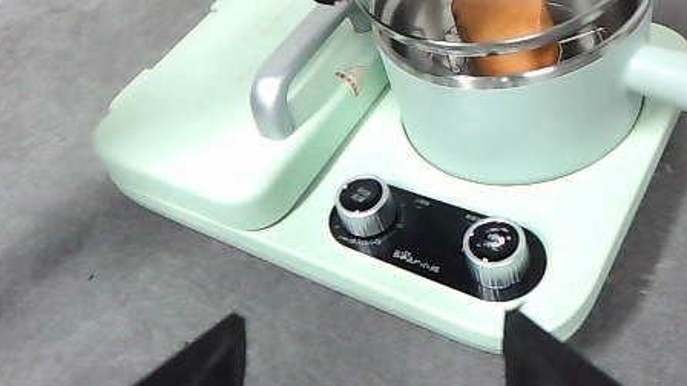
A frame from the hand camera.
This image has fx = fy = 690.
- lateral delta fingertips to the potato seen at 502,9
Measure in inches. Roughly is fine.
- Right 3 inches.
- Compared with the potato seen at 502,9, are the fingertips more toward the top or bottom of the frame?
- Bottom.
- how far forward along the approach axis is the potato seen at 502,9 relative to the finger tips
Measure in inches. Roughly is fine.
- Roughly 11 inches.
